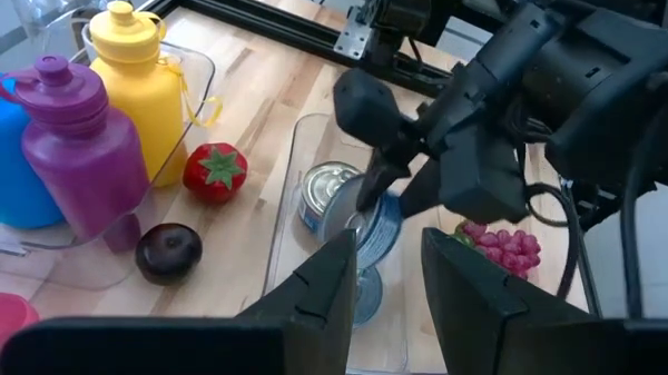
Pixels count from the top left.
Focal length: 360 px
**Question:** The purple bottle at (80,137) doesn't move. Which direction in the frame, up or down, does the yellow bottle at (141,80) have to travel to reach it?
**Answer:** down

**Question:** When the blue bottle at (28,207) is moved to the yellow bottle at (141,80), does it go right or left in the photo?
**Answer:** right

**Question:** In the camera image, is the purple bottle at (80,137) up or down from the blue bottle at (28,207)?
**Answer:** up

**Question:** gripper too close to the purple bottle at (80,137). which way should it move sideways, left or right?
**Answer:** right

